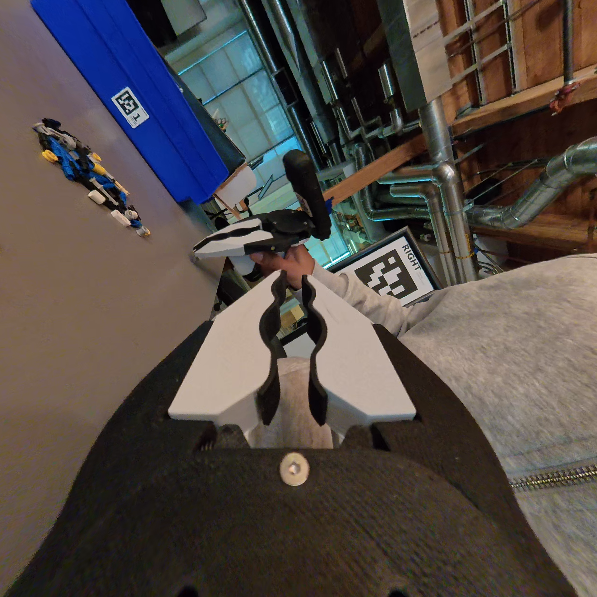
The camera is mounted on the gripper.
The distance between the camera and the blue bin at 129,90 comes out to 0.350 m.
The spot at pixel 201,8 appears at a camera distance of 4.292 m.
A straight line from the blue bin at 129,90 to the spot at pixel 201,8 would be 6.288 m long.
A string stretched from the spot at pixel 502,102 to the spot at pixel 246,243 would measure 3.248 m.
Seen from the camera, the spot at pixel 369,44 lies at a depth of 3.036 m.
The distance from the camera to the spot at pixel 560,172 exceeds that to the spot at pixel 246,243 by 1.371 m.
